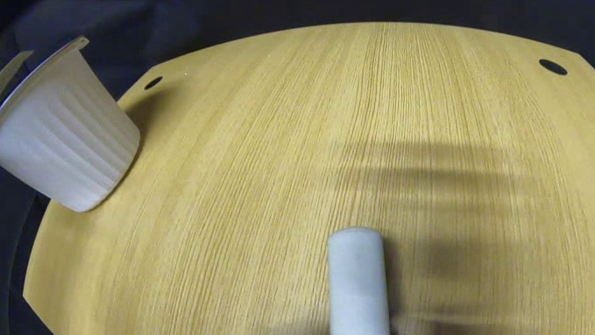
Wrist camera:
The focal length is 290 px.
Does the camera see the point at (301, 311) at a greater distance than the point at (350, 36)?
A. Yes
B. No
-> B. No
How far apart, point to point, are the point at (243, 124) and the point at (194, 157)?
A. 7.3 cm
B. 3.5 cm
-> A. 7.3 cm
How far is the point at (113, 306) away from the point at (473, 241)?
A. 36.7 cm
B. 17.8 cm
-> A. 36.7 cm
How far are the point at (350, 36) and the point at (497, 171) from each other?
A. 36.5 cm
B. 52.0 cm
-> A. 36.5 cm
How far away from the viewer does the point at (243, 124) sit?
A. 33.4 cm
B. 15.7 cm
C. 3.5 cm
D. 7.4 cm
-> A. 33.4 cm
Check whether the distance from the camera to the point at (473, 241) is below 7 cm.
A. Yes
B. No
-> B. No
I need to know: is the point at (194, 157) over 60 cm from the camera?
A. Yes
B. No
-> B. No
